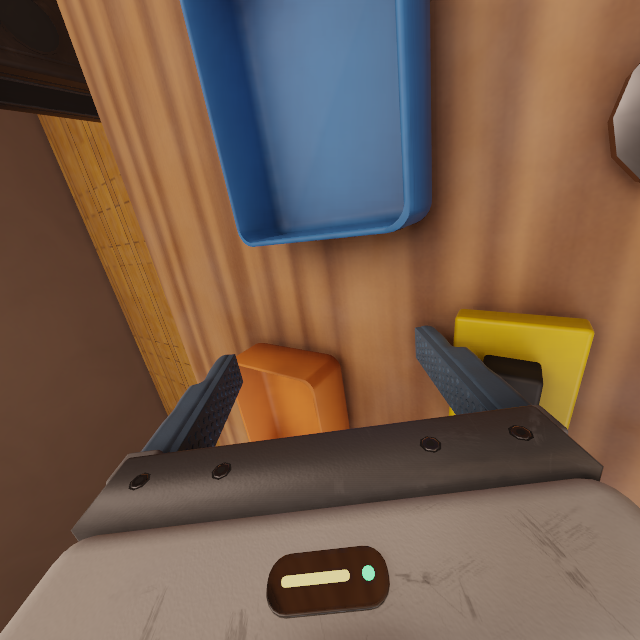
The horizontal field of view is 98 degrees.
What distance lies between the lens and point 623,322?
0.367 feet

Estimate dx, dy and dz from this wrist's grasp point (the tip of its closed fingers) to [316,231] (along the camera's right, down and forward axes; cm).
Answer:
(-0.6, -7.0, -0.8)

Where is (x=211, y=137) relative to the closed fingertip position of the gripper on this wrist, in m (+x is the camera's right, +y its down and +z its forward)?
(-0.079, -0.148, 0.030)

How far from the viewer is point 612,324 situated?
11.4 cm

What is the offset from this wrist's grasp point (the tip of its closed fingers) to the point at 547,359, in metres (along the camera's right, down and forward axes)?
(0.095, -0.004, -0.043)

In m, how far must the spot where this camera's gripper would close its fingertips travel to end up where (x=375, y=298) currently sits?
0.046

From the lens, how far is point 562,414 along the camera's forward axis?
12.4 centimetres

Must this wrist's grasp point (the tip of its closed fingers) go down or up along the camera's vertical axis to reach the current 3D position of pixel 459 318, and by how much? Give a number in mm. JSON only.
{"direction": "up", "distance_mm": 22}

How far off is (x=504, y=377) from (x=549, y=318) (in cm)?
3.4

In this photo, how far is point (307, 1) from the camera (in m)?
0.128

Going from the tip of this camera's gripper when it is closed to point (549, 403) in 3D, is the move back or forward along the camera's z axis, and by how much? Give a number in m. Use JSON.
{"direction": "back", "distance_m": 0.037}

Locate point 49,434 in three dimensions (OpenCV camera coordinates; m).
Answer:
(-1.709, 0.723, 1.747)

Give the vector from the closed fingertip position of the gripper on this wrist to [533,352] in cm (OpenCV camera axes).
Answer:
(9.0, -0.7, -4.1)

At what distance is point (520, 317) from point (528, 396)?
0.035 meters

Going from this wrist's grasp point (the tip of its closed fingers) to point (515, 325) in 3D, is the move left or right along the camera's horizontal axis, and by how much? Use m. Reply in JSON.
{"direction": "right", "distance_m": 0.082}

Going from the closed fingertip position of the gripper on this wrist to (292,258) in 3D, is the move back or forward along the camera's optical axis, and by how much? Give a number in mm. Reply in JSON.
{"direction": "forward", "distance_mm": 31}

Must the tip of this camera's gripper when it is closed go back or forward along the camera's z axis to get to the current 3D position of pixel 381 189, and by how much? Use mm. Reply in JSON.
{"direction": "back", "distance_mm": 22}

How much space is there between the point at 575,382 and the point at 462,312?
5.2cm

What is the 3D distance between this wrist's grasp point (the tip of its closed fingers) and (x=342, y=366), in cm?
4.8

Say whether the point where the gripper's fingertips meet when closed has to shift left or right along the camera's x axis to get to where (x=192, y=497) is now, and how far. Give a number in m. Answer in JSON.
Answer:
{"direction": "left", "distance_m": 0.032}
